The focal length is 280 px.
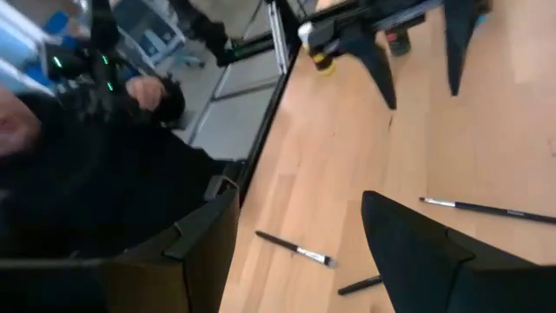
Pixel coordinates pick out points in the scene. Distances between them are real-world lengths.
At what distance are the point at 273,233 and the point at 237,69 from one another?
8.195 feet

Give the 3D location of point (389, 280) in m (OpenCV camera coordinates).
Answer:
(0.034, 0.038, 0.085)

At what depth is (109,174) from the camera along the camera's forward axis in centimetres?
47.2

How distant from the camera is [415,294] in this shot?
2.87 inches

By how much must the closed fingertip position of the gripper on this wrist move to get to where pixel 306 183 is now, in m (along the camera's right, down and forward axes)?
(0.035, 0.027, 0.324)

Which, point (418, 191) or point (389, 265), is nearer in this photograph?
point (389, 265)

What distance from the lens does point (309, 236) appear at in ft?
1.25

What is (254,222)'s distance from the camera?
17.64 inches

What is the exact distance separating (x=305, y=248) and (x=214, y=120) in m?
2.14

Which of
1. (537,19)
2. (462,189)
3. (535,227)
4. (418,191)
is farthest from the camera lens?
(537,19)

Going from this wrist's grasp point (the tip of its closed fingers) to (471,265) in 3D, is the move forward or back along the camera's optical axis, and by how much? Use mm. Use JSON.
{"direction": "back", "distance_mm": 52}

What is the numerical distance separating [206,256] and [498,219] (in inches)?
12.53

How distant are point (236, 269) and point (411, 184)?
0.27 metres

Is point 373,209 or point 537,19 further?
point 537,19

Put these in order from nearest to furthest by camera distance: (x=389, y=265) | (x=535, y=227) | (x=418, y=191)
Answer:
(x=389, y=265)
(x=535, y=227)
(x=418, y=191)

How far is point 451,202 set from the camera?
31.0cm

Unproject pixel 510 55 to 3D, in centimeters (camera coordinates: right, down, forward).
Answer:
(30.8, -13.1, 36.9)

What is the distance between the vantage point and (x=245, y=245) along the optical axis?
1.417 feet

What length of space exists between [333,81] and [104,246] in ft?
1.59

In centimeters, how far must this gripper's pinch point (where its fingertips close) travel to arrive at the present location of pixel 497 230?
26.9

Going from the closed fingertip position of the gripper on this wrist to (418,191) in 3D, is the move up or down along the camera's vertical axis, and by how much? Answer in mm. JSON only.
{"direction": "down", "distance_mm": 26}

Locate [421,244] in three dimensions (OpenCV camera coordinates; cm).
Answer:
(3.6, 2.2, 7.0)

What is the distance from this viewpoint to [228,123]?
2236mm

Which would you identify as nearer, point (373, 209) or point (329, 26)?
point (373, 209)

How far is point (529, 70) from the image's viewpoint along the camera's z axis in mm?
344

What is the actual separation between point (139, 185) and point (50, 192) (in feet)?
0.40

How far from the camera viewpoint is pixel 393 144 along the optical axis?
38.9 centimetres
